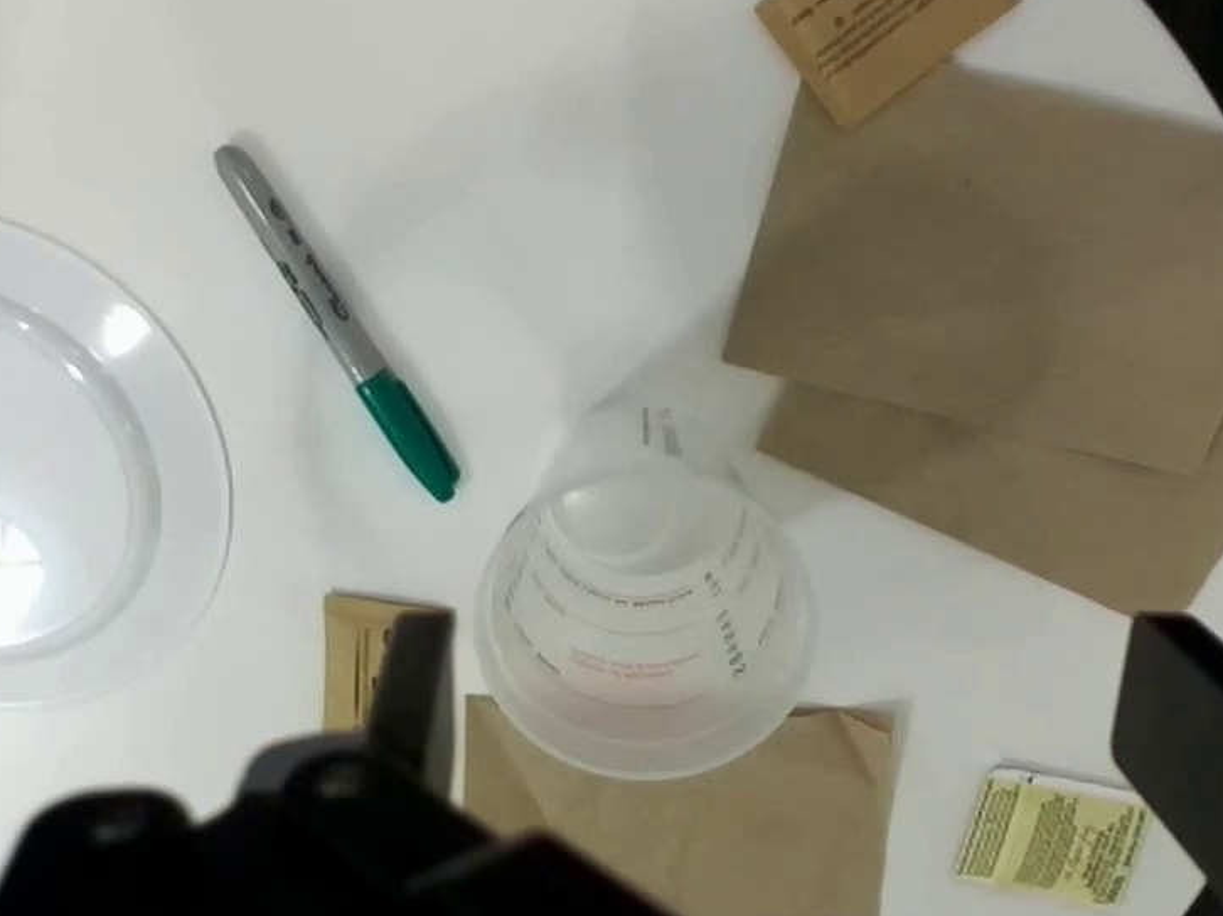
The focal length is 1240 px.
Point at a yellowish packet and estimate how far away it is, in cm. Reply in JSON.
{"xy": [1053, 834], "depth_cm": 47.1}
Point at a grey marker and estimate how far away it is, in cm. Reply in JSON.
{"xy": [305, 278], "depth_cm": 40.2}
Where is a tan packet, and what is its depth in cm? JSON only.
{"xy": [891, 12], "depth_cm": 36.8}
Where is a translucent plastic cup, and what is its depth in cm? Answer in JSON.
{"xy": [644, 635], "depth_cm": 40.4}
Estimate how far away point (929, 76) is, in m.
0.377
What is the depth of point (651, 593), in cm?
43.5
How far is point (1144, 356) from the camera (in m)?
0.404
